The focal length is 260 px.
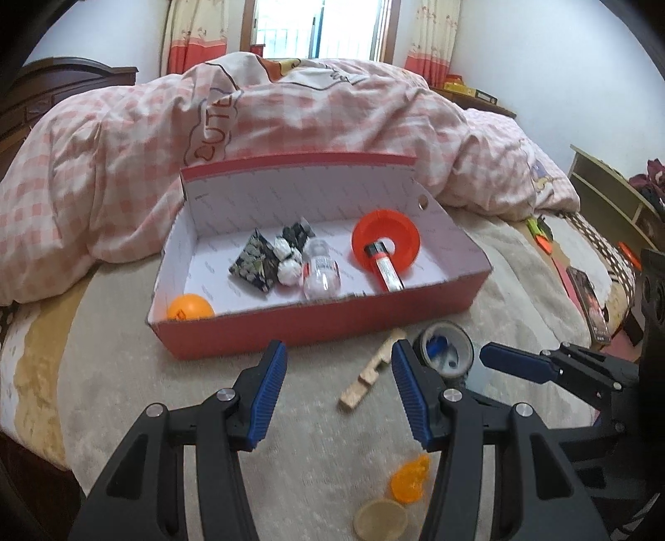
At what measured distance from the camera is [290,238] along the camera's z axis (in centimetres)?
23.0

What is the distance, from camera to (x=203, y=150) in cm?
25.0

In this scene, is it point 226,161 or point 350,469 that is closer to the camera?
point 350,469

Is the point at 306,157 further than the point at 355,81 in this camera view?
No

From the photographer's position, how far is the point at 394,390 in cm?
17.0

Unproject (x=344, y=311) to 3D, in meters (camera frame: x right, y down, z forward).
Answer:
(0.005, 0.022, 0.170)

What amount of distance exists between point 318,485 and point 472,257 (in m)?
0.230

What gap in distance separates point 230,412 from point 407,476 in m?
0.112

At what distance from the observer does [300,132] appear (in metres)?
0.250

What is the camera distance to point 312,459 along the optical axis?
0.130 meters

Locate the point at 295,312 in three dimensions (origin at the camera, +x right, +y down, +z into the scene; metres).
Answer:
(-0.027, 0.021, 0.158)

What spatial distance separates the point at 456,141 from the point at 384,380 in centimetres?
32.7

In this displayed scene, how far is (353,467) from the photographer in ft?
0.420

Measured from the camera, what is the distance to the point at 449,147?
299mm

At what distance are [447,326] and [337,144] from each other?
0.232 m

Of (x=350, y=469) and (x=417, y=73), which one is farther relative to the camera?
(x=417, y=73)

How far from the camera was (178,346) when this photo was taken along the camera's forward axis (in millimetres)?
153
